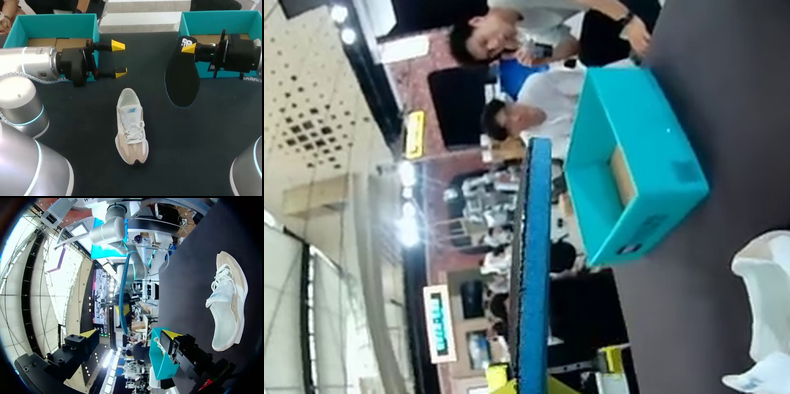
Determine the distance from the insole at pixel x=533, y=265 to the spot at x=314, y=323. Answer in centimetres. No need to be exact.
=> distance from the insole at pixel x=533, y=265 to the spot at x=314, y=323 is roughly 683 centimetres
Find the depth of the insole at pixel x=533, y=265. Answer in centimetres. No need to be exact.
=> The camera sees the insole at pixel x=533, y=265 at a depth of 9 centimetres.
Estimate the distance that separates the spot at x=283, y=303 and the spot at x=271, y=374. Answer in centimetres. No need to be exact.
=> The actual distance between the spot at x=283, y=303 and the spot at x=271, y=374 is close to 139 centimetres.
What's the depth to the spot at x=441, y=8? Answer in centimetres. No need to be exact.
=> In this image, the depth of the spot at x=441, y=8 is roughly 563 centimetres.
